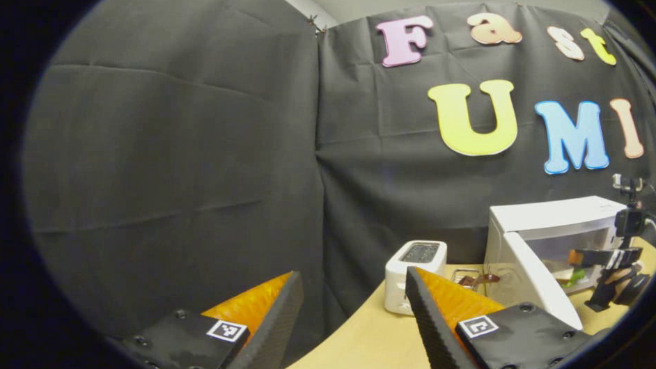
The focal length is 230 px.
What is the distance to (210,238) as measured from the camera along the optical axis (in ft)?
1.890

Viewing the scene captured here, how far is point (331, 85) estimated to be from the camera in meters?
0.980

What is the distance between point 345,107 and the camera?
926 millimetres

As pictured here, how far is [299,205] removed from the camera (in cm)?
85.7

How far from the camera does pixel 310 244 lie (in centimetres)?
87.4

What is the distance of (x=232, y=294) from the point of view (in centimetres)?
59.0

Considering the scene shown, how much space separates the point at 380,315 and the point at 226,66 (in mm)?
1014

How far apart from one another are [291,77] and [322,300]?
1.127m

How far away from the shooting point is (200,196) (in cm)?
57.0

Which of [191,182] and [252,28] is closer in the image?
[191,182]

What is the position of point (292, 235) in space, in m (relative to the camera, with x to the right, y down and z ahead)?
(-0.136, 0.218, 0.808)

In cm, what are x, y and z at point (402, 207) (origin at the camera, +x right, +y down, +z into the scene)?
(27.3, 10.1, 79.0)

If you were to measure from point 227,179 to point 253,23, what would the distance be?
2.561ft

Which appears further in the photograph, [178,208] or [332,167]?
[332,167]

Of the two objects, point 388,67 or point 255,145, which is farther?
point 388,67

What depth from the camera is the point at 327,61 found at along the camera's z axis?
40.30 inches

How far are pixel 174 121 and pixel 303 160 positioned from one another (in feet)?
1.730

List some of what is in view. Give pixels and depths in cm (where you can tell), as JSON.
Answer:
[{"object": "worktop", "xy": [363, 363]}, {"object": "toaster", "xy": [416, 259], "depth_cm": 49.5}, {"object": "open door", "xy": [540, 286]}]
